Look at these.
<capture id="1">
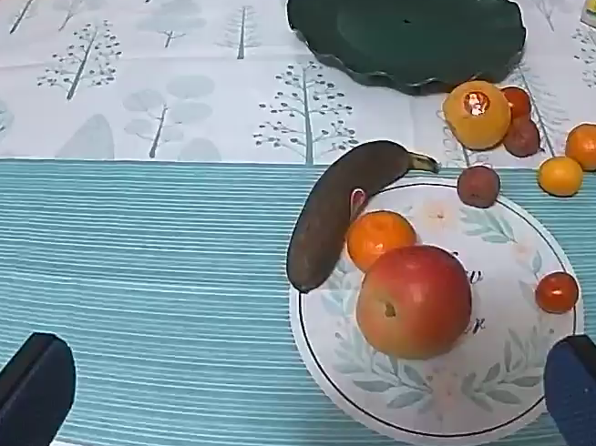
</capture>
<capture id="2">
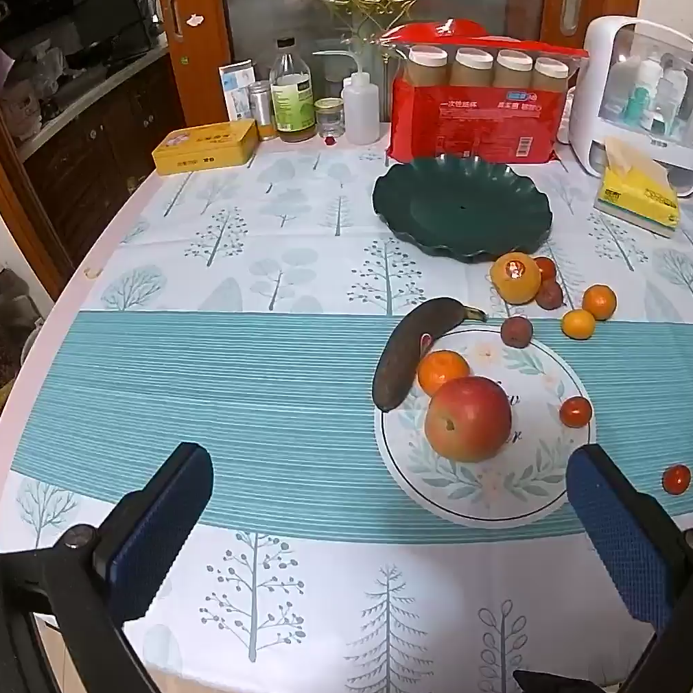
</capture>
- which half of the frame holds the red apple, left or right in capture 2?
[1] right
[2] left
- 1
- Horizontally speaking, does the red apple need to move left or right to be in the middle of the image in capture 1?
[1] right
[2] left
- 2
